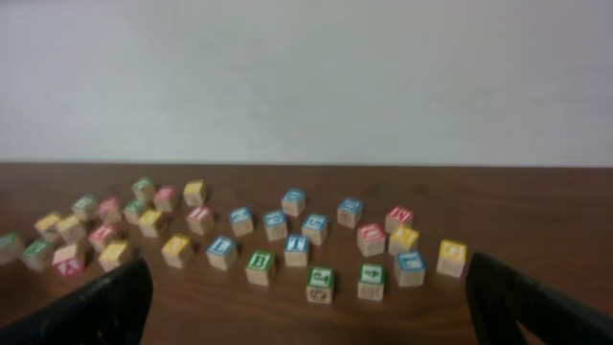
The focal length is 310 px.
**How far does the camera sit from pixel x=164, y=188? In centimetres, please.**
64.4 cm.

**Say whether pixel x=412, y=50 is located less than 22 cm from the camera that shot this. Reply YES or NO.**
NO.

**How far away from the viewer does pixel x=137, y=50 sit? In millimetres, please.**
585 mm.

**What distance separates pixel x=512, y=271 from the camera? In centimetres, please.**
7.5 cm.

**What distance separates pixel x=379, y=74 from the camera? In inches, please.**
21.2 in.

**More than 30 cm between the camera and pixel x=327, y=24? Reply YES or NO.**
YES.

